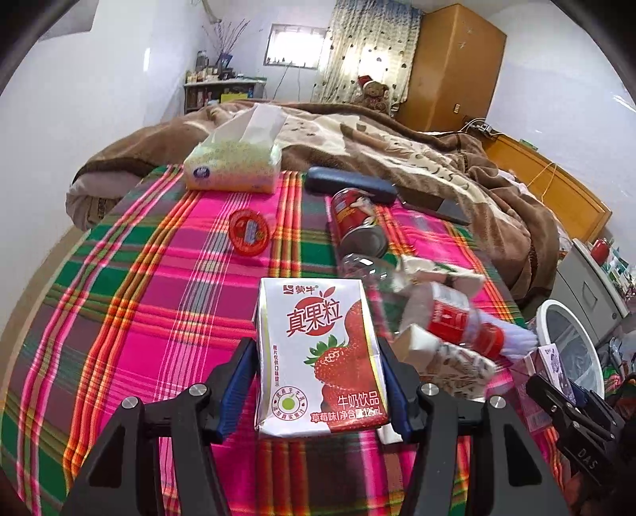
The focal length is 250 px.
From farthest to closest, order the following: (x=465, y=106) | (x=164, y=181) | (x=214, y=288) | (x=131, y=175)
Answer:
(x=465, y=106), (x=131, y=175), (x=164, y=181), (x=214, y=288)

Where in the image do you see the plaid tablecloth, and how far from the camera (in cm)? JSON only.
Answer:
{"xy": [159, 302], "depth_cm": 17.4}

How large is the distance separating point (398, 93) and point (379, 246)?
2600 millimetres

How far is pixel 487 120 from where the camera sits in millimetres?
1386

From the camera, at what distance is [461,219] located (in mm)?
386

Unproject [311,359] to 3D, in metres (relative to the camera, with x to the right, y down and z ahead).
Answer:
(-0.001, 0.031, 0.091)

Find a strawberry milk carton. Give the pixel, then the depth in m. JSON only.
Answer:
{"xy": [318, 349], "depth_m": 0.094}

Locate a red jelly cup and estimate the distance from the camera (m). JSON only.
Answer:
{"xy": [249, 232], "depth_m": 0.221}

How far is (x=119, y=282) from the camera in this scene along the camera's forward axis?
175 millimetres

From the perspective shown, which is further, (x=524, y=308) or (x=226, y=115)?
(x=524, y=308)

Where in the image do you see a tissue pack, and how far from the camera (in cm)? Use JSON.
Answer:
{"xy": [235, 167], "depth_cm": 29.2}

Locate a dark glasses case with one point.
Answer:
(350, 185)

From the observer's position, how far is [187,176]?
286mm

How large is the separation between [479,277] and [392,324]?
0.322 ft

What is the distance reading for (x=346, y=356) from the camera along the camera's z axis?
0.306 ft

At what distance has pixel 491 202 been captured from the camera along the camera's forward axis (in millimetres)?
758

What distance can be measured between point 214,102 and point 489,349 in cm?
253.1

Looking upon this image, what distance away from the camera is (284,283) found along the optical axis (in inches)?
4.34

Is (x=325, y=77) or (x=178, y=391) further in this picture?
(x=325, y=77)

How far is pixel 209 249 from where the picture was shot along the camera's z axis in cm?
22.9

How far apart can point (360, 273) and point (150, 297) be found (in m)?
0.17

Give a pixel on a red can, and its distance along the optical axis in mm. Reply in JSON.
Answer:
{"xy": [354, 222], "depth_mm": 225}

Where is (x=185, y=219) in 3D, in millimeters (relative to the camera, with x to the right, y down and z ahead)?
(-156, -70, 257)
